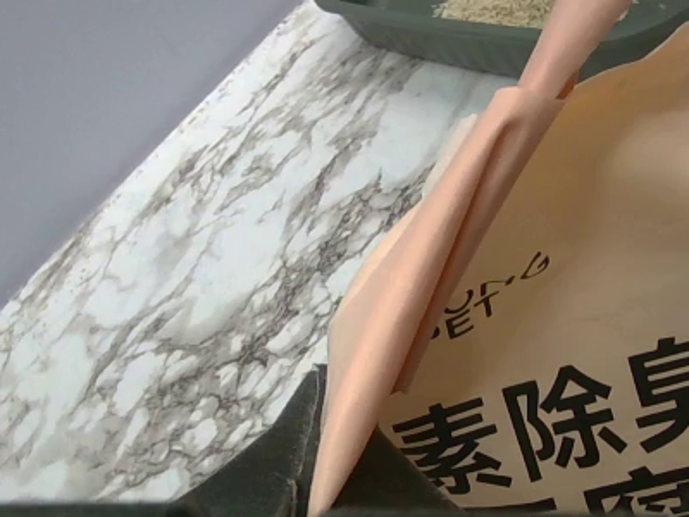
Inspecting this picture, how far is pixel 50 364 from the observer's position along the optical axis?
23.90 inches

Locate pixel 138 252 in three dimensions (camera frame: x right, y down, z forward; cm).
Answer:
(-19.0, -0.5, 63.0)

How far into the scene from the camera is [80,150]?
2.274ft

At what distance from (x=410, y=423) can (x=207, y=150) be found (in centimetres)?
54.9

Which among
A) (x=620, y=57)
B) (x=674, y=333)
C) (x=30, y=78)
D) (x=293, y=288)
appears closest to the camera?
(x=674, y=333)

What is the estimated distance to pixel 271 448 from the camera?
0.099 meters

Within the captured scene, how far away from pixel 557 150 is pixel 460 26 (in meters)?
0.335

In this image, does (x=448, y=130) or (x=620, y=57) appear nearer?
(x=620, y=57)

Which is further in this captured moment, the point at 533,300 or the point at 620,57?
the point at 620,57

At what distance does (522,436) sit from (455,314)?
32mm

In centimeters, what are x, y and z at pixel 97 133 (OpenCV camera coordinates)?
(-24.9, -12.5, 69.4)

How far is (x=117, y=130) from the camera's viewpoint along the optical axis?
703 millimetres

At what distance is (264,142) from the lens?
61.7 cm

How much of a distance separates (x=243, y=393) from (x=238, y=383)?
10 millimetres

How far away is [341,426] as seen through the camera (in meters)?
0.088

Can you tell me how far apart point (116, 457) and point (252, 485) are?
455 millimetres

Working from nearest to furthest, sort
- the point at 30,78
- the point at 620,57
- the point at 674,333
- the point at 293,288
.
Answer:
1. the point at 674,333
2. the point at 620,57
3. the point at 293,288
4. the point at 30,78

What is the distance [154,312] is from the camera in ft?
1.855

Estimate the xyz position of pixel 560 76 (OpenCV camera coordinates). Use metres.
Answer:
(0.030, -0.025, 0.095)

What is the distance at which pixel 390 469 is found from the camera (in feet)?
0.294

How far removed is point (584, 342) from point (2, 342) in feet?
2.164

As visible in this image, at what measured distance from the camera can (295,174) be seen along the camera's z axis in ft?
1.853

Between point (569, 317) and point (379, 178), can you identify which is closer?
point (569, 317)
